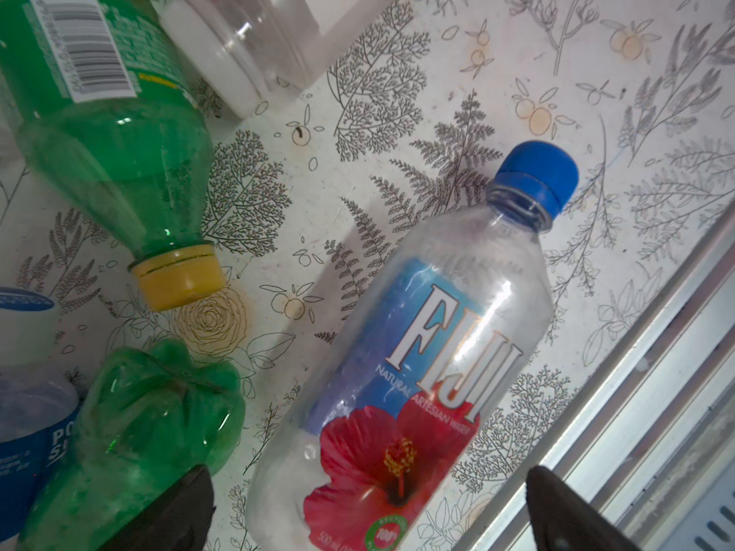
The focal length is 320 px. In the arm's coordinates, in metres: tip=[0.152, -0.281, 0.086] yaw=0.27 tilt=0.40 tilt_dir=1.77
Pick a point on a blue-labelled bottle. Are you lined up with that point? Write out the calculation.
Blue-labelled bottle: at (445, 327)
Spot straight below the gripper: (369, 459)
Offset right in the picture: about 0.026 m
Offset up in the picture: about 0.041 m
Picture right, in the arm's axes = (cos(yaw), sin(yaw)) = (cos(0.27), sin(0.27)) = (0.964, 0.267)
Picture up, in the arm's axes = (-sin(yaw), cos(yaw)) = (-0.267, 0.964)
Move = offset right * picture right + offset up * picture up = 0.026 * (0.964, 0.267) + 0.041 * (-0.267, 0.964) = (0.014, 0.046) m
Target = tip + move = (0.152, -0.281) + (0.014, 0.046) = (0.166, -0.235) m
Distance to move = sqrt(0.014^2 + 0.046^2) = 0.048 m
Lined up (within 0.02 m)? 0.048 >= 0.02, so no
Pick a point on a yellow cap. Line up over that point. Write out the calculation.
Yellow cap: at (179, 277)
Spot straight below the gripper: (369, 459)
Offset right in the picture: about -0.071 m
Offset up in the picture: about 0.057 m
Picture right, in the arm's axes = (cos(yaw), sin(yaw)) = (cos(0.27), sin(0.27)) = (0.964, 0.267)
Picture up, in the arm's axes = (-sin(yaw), cos(yaw)) = (-0.267, 0.964)
Move = offset right * picture right + offset up * picture up = -0.071 * (0.964, 0.267) + 0.057 * (-0.267, 0.964) = (-0.084, 0.036) m
Target = tip + move = (0.152, -0.281) + (-0.084, 0.036) = (0.068, -0.245) m
Distance to move = sqrt((-0.084)^2 + 0.036^2) = 0.091 m
Lined up to begin with (within 0.02 m)? 0.091 >= 0.02, so no
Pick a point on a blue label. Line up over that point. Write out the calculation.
Blue label: at (2, 297)
Spot straight below the gripper: (369, 459)
Offset right in the picture: about -0.142 m
Offset up in the picture: about 0.050 m
Picture right, in the arm's axes = (cos(yaw), sin(yaw)) = (cos(0.27), sin(0.27)) = (0.964, 0.267)
Picture up, in the arm's axes = (-sin(yaw), cos(yaw)) = (-0.267, 0.964)
Move = offset right * picture right + offset up * picture up = -0.142 * (0.964, 0.267) + 0.050 * (-0.267, 0.964) = (-0.150, 0.010) m
Target = tip + move = (0.152, -0.281) + (-0.150, 0.010) = (0.002, -0.271) m
Distance to move = sqrt((-0.150)^2 + 0.010^2) = 0.150 m
Lined up to begin with (within 0.02 m)? 0.150 >= 0.02, so no
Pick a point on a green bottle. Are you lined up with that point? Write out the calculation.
Green bottle: at (79, 57)
Spot straight below the gripper: (369, 459)
Offset right in the picture: about -0.088 m
Offset up in the picture: about 0.120 m
Picture right, in the arm's axes = (cos(yaw), sin(yaw)) = (cos(0.27), sin(0.27)) = (0.964, 0.267)
Picture up, in the arm's axes = (-sin(yaw), cos(yaw)) = (-0.267, 0.964)
Move = offset right * picture right + offset up * picture up = -0.088 * (0.964, 0.267) + 0.120 * (-0.267, 0.964) = (-0.117, 0.092) m
Target = tip + move = (0.152, -0.281) + (-0.117, 0.092) = (0.035, -0.189) m
Distance to move = sqrt((-0.117)^2 + 0.092^2) = 0.149 m
Lined up (within 0.02 m)? 0.149 >= 0.02, so no
